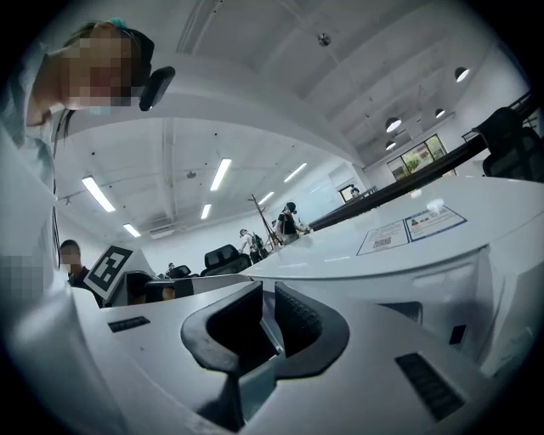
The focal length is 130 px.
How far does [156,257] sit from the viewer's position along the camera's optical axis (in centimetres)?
355.7

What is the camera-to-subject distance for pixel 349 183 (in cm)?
413.4

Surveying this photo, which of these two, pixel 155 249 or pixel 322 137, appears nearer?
pixel 322 137

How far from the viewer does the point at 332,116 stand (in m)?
2.827

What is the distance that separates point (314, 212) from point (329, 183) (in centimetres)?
126.2

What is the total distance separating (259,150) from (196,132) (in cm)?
184.0

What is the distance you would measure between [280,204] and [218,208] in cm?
262.1

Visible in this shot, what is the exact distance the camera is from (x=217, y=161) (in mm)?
3160

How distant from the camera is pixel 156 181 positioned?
248.5 cm

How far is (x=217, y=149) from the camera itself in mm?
2813

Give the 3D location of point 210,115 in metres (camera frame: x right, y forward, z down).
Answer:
(-0.504, 0.869, -0.884)

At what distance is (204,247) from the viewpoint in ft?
14.543

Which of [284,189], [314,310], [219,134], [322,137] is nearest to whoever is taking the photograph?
[314,310]

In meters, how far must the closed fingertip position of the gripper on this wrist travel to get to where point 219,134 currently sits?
3.258

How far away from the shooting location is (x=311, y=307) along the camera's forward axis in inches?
2.39

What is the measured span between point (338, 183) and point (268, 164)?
267.4 cm

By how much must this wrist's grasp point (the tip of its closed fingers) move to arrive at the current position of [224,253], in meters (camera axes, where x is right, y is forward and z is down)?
(-0.451, 1.153, 0.309)

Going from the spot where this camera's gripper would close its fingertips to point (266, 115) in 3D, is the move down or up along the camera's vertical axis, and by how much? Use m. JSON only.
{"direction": "up", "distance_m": 1.134}

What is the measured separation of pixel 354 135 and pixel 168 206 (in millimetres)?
6814

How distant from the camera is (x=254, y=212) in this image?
18.578 feet

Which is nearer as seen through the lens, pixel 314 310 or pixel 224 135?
pixel 314 310

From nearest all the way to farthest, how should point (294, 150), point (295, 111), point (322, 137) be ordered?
point (295, 111), point (322, 137), point (294, 150)

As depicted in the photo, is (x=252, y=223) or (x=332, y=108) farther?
(x=252, y=223)

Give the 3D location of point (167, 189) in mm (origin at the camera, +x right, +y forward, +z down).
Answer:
(-2766, 2902, -796)

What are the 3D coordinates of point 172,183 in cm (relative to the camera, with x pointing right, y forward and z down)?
(-256.1, 286.4, -91.0)

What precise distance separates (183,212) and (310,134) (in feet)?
15.118

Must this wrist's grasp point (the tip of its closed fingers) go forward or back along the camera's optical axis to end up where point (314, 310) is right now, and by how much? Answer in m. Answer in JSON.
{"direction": "back", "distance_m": 0.048}
